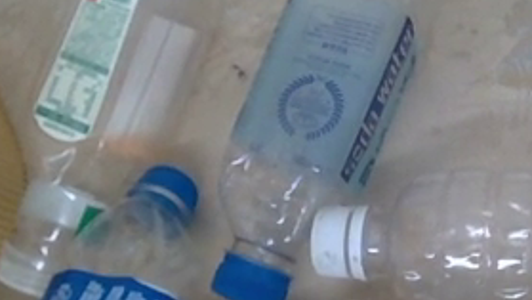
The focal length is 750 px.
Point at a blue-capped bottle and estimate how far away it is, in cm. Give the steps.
Position in the image: (338, 64)
Endpoints: (244, 102), (374, 156)
Size in the image = √((374 - 244)² + (156 - 102)²) = 141 px
Real size ≈ 6.2 cm
Distance from the camera = focal length · real size / size in the image = 750 · 6.2 / 141 = 33.0 cm
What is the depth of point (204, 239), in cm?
37.2
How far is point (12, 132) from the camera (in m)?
0.412
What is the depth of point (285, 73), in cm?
32.2
